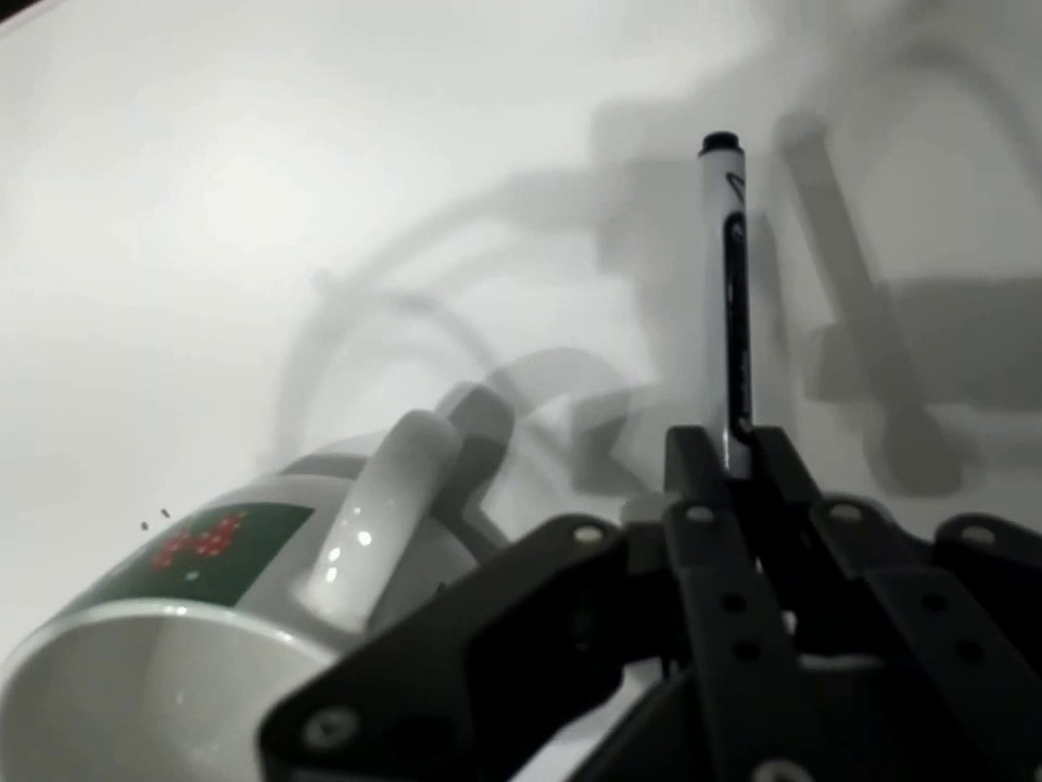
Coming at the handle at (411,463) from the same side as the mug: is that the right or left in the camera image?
left
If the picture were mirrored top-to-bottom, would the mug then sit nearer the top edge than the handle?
yes
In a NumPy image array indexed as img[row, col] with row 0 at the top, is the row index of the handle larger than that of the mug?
no
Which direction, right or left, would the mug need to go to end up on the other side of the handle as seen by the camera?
right
